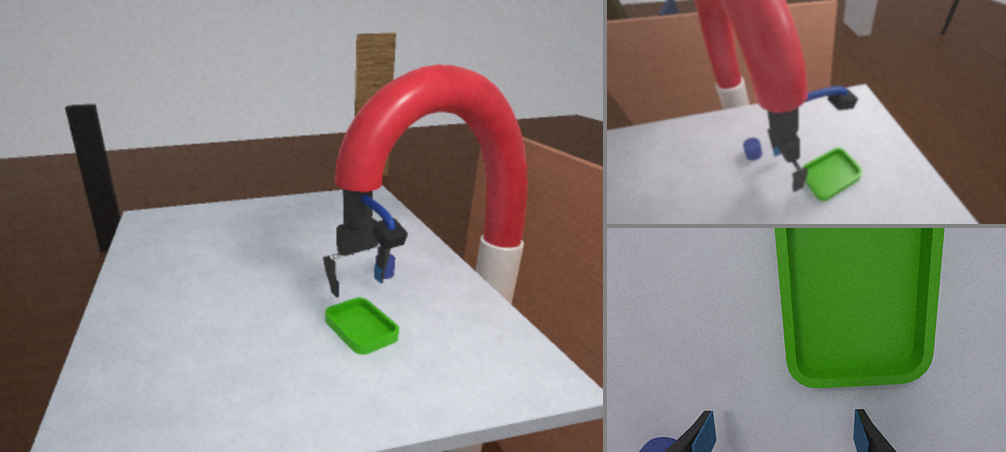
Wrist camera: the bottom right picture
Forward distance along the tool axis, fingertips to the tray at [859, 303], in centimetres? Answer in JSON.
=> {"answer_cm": 1.7}
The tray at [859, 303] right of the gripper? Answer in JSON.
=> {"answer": true}
